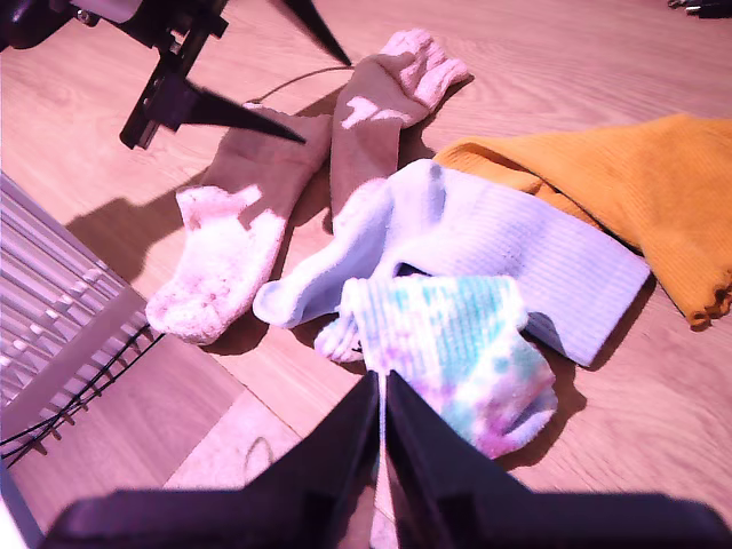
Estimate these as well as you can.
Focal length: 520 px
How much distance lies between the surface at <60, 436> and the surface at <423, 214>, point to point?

1345 mm

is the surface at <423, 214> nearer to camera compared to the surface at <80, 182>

yep

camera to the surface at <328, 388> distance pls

300 mm

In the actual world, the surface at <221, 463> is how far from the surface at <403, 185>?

981 mm

